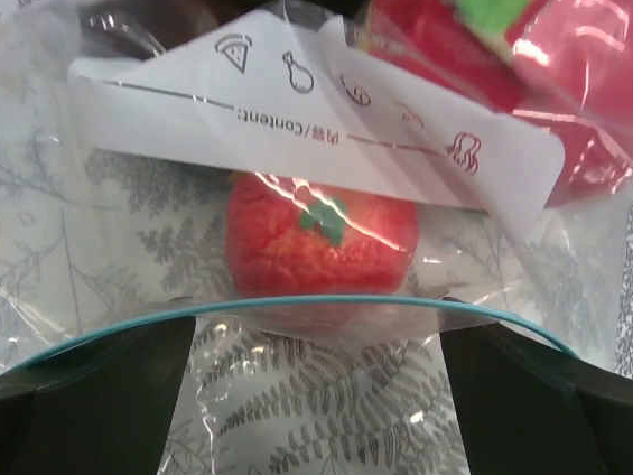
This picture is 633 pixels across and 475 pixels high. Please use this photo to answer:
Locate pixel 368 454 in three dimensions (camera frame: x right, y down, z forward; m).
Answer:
(0.019, 0.080, 0.159)

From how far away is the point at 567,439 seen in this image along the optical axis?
0.231 feet

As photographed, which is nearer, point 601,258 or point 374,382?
point 374,382

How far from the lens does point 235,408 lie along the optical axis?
15.9 cm

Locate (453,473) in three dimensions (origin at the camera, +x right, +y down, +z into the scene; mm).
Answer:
(51, 88, 160)

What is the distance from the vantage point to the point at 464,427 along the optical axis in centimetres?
12.0

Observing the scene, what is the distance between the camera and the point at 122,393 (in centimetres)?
9.6

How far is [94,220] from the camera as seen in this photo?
17.6 cm

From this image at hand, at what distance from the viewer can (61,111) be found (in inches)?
7.47

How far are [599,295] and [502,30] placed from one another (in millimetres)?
132

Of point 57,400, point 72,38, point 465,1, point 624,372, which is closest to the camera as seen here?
point 57,400

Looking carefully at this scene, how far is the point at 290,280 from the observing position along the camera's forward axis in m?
0.138

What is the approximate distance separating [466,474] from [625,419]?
0.402 ft

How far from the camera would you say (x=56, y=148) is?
18.4 centimetres

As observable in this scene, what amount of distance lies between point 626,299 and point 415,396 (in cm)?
10.8

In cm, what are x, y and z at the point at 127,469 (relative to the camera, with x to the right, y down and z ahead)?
(-4.3, 5.3, 9.7)

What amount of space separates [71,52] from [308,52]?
0.135m

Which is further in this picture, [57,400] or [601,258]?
[601,258]

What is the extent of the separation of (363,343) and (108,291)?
0.330 ft

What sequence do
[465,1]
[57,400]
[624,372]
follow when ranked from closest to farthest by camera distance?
1. [57,400]
2. [465,1]
3. [624,372]

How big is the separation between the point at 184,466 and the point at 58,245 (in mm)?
96

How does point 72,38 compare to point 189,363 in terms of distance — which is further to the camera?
point 72,38

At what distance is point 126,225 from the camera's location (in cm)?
17.6
